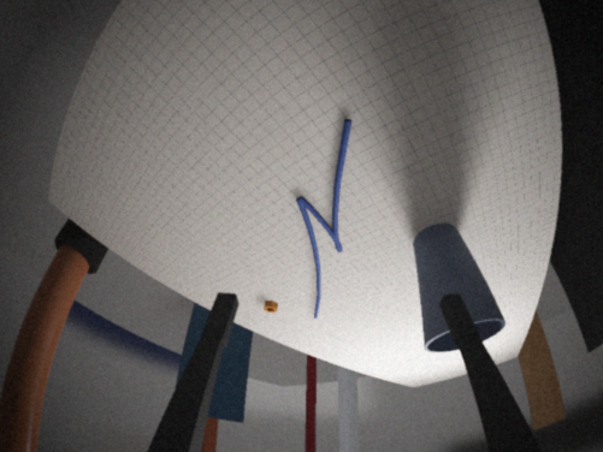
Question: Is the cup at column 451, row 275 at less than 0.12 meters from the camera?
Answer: no

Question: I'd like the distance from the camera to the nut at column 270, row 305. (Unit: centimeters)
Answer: I'd estimate 35.4 centimeters.

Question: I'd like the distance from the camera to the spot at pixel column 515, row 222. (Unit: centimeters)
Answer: About 22.0 centimeters.

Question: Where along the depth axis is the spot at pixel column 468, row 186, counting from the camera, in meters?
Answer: Roughly 0.198 meters from the viewpoint.

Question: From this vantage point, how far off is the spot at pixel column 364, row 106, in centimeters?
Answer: Looks like 16.2 centimeters.

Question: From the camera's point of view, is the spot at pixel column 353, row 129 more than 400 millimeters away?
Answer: no

